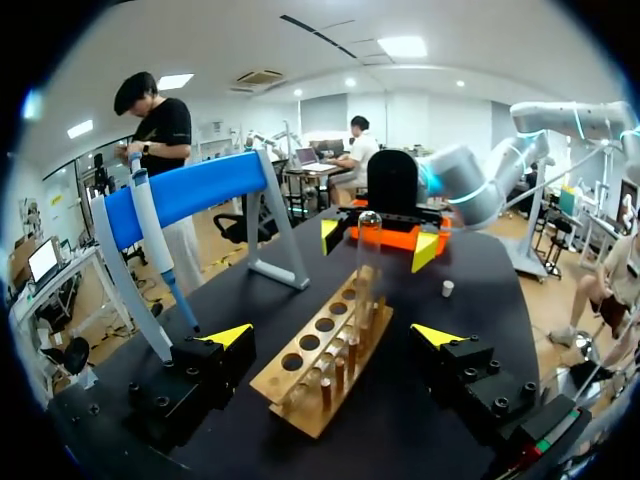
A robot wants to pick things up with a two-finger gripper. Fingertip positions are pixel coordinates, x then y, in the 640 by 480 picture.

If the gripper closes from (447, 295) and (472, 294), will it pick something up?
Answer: No

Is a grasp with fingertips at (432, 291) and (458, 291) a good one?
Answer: Yes

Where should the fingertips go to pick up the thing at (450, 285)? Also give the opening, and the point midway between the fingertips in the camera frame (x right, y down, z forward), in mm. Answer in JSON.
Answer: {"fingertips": [[436, 288], [455, 295]], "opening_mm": 43, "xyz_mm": [233, 84, 379]}

